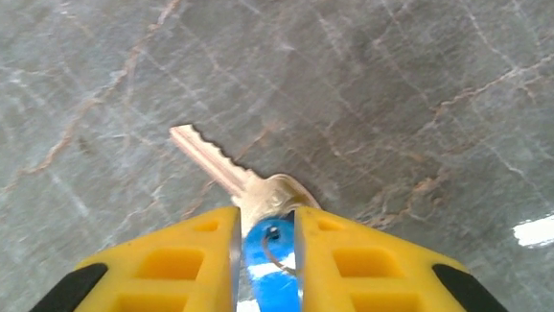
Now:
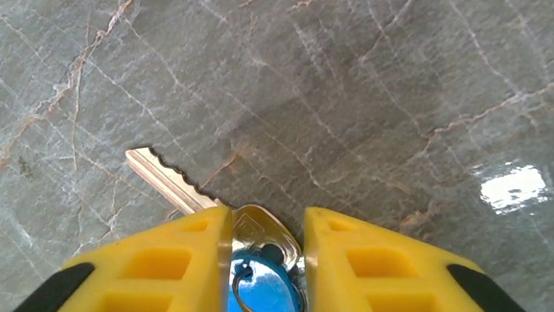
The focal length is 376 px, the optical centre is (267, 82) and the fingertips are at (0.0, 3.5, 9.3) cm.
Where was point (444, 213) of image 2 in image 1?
[452, 179]
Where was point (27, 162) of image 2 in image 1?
[86, 141]
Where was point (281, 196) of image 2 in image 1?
[306, 166]
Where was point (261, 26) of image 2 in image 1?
[288, 16]
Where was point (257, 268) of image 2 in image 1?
[284, 231]
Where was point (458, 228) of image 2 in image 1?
[466, 193]
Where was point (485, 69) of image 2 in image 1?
[485, 48]
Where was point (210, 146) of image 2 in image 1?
[244, 122]
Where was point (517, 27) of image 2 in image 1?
[511, 10]
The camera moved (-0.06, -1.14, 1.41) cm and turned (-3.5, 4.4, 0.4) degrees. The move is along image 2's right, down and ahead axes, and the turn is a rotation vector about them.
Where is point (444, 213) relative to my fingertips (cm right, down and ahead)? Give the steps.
Match in image 1: (452, 179)
Lens distortion: small
With the camera's turn undone = (452, 179) rotated by (3.5, -4.4, -0.4) degrees = (416, 151)
Shift in y = 151 - 213 = -62 px
Pixels from centre = 151 - 82 = 69 px
Depth = (focal length * move down - pixels from centre * move ahead) / shift = (376 * (-1.14) - 69 * 1.41) / (-62) = (-428.64 - 97.29) / (-62) = -525.93 / (-62) = 8.5 cm
Right of the camera = (x - centre x) * depth / focal length = (444 - 267) * 8.5 / 376 = 4.0 cm
Down from the camera = (y - centre y) * depth / focal length = (213 - 82) * 8.5 / 376 = 3.0 cm
From the fingertips = (right, down, depth) - fingertips = (4.0, 3.0, 8.5) - (0.0, 3.5, 9.3) = (4.0, -0.5, -0.8) cm
Between the fingers? maybe
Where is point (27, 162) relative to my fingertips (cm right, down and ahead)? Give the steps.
Match in image 1: (86, 141)
Lens distortion: small
With the camera's turn undone = (86, 141) rotated by (3.5, -4.4, -0.4) degrees = (51, 121)
Shift in y = 121 - 162 = -41 px
Pixels from centre = 121 - 82 = 39 px
Depth = (focal length * move down - pixels from centre * move ahead) / shift = (376 * (-1.14) - 39 * 1.41) / (-41) = (-428.64 - 54.99) / (-41) = -483.63 / (-41) = 11.8 cm
Right of the camera = (x - centre x) * depth / focal length = (27 - 267) * 11.8 / 376 = -7.5 cm
Down from the camera = (y - centre y) * depth / focal length = (162 - 82) * 11.8 / 376 = 2.5 cm
From the fingertips = (right, down, depth) - fingertips = (-7.5, 2.5, 11.8) - (0.0, 3.5, 9.3) = (-7.5, -1.0, 2.5) cm
Between the fingers? no
